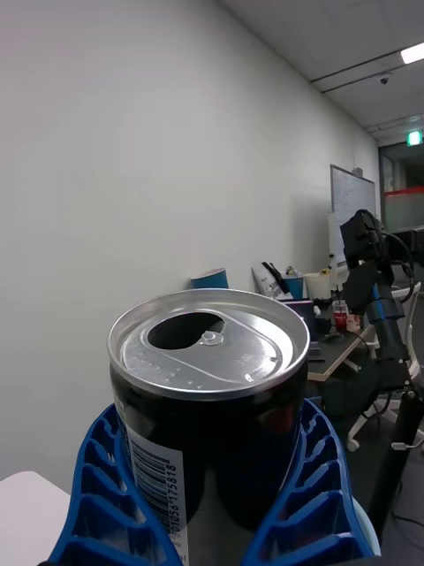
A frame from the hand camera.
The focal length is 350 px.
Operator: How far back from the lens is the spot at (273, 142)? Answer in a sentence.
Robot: In camera coordinates, the spot at (273, 142) has a depth of 275 centimetres.
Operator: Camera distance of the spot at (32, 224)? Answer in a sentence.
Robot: Seen from the camera, the spot at (32, 224) lies at a depth of 123 centimetres.
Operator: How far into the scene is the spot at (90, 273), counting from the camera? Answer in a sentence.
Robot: Along the camera's viewing axis, the spot at (90, 273) is 142 centimetres out.
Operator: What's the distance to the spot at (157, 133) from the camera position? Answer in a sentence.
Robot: Along the camera's viewing axis, the spot at (157, 133) is 174 centimetres out.
